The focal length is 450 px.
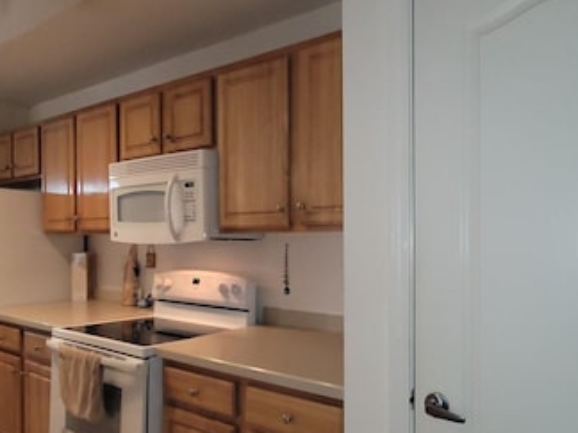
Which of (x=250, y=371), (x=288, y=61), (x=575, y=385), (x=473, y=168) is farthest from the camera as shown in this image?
(x=288, y=61)

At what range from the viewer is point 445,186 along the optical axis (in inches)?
41.8

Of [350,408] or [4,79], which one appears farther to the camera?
[4,79]

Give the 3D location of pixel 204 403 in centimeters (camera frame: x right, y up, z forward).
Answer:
(-30, -70, 169)

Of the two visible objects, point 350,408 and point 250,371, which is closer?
point 350,408

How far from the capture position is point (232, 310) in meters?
2.29

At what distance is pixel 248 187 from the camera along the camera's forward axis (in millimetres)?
2039

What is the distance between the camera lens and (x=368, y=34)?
122cm

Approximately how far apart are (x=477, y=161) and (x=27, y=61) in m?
2.79

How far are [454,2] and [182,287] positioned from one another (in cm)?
194

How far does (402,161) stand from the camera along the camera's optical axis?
113 centimetres

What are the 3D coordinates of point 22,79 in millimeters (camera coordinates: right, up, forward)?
(-1706, 879, 3198)

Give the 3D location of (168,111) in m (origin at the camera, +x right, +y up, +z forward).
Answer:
(-0.59, 0.52, 2.40)

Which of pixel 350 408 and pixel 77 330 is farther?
pixel 77 330

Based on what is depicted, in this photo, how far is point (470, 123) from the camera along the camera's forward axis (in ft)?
3.40

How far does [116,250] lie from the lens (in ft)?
10.7

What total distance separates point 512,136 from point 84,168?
259 centimetres

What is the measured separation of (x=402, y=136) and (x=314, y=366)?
844 mm

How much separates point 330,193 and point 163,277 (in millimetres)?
1283

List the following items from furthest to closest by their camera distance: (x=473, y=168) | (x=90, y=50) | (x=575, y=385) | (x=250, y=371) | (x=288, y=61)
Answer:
(x=90, y=50) → (x=288, y=61) → (x=250, y=371) → (x=473, y=168) → (x=575, y=385)

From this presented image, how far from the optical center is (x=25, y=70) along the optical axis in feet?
9.95

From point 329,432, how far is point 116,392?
3.33 feet

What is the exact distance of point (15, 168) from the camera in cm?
339
